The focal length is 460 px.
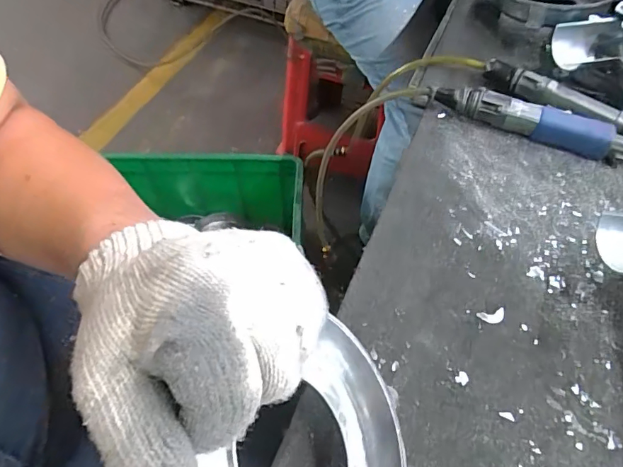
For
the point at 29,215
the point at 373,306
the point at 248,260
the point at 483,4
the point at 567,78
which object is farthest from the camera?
the point at 483,4

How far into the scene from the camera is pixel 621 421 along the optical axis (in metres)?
0.306

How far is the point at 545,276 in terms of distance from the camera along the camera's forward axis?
366mm

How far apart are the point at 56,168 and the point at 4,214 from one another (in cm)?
4.5

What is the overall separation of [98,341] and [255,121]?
1506mm

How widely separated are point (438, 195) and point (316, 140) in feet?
2.749

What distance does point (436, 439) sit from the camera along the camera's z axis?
30.8 cm

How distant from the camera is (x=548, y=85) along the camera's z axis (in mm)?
458

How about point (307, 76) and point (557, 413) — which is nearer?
point (557, 413)

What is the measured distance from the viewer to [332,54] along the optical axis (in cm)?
97.6

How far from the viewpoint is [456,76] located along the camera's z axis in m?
0.513

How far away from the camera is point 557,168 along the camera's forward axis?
16.66 inches

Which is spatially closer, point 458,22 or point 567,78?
point 567,78

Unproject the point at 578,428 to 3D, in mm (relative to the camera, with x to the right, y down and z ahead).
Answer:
(182, 132, 305)

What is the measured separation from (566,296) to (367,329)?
16.5cm

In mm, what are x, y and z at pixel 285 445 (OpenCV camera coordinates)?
(-16, 138, 313)

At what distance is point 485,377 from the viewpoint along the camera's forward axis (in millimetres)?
326

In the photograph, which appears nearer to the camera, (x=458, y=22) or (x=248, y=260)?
(x=248, y=260)

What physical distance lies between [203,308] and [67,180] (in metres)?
0.180

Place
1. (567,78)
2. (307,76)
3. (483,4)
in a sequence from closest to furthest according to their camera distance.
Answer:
(567,78) → (483,4) → (307,76)

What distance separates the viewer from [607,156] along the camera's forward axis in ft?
1.384

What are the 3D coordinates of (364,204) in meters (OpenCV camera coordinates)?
(0.127, -0.068, 1.062)

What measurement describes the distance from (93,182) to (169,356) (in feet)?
0.562
